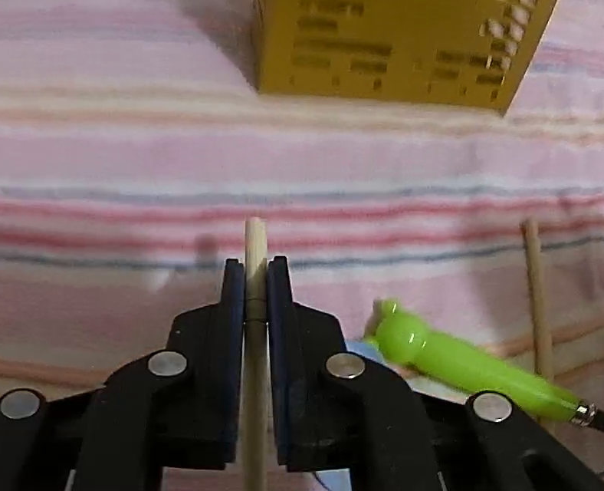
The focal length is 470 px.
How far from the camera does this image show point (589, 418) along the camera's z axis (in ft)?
0.50

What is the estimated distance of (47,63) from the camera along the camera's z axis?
0.21 meters

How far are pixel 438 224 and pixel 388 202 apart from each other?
23 mm

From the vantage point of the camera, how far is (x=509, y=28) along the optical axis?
21.1 centimetres

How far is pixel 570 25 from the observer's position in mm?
342

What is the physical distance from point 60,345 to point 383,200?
0.14 m

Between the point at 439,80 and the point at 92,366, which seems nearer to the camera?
the point at 92,366

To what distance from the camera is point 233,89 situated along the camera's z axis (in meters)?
0.22

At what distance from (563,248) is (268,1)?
180 mm

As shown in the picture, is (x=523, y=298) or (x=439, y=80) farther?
(x=439, y=80)

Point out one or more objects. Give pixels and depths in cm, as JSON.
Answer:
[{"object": "chopstick", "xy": [253, 475], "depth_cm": 10.0}, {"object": "table", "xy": [25, 130], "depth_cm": 18.5}, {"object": "green-handled fork", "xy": [523, 379], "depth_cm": 15.0}]

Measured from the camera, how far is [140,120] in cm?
20.2

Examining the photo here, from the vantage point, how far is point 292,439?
67mm

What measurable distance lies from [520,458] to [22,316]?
0.15 m

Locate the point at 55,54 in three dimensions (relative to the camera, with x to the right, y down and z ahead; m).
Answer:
(-0.134, -0.100, 0.216)

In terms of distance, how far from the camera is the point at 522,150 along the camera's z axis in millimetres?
235

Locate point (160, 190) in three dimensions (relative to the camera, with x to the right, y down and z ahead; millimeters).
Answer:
(-57, -21, 183)

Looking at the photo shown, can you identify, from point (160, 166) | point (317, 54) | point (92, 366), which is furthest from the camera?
point (317, 54)
